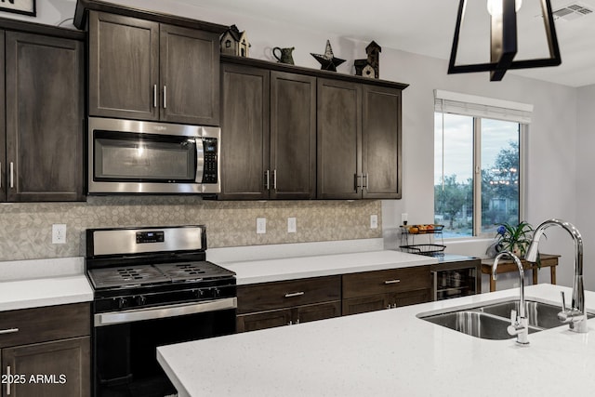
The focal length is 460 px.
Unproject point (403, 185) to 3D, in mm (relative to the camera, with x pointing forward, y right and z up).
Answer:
(4195, 964, 118)

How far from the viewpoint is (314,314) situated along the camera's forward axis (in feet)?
9.75

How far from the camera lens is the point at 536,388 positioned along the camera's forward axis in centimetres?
120

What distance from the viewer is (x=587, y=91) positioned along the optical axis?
18.0ft

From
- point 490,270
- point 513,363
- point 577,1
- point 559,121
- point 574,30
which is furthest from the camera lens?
point 559,121

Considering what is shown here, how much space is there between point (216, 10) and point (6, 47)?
1.41m

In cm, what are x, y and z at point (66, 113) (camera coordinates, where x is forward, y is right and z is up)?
(256, -128, 47)

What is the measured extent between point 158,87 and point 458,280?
270cm

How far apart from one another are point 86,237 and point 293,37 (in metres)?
2.12

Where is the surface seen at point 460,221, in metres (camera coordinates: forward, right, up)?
(4.73, 1.66, -0.24)

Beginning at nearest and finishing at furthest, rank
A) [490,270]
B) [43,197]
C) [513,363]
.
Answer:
[513,363], [43,197], [490,270]

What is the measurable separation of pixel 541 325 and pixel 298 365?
53.5 inches

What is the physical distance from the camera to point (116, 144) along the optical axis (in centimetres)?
264

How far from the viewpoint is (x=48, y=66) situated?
2.52 metres

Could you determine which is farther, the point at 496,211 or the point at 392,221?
the point at 496,211

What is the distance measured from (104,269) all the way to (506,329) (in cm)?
221

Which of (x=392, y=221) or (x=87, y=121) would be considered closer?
(x=87, y=121)

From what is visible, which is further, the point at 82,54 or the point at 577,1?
the point at 577,1

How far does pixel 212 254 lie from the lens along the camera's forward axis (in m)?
3.27

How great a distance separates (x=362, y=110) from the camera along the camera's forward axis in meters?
3.58

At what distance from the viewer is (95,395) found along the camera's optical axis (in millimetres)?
2258

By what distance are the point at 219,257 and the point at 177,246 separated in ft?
1.19

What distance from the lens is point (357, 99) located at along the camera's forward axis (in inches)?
140
